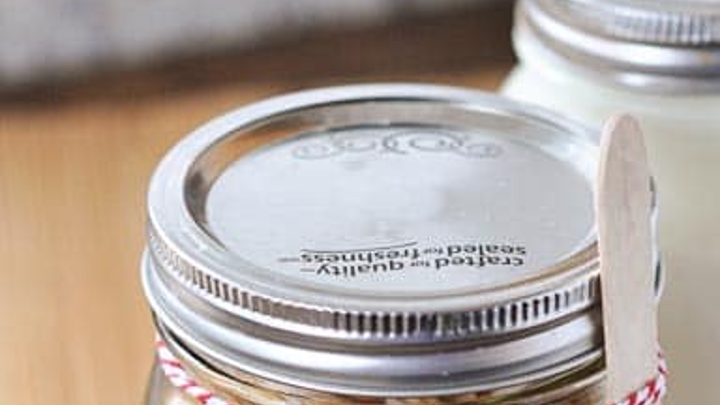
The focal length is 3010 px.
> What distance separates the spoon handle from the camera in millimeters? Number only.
542
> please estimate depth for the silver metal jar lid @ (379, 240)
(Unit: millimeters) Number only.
551
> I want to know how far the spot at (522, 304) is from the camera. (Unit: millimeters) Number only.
526
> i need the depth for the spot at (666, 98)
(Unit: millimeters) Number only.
602
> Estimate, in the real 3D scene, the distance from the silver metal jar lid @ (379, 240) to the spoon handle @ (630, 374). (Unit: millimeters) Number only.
53
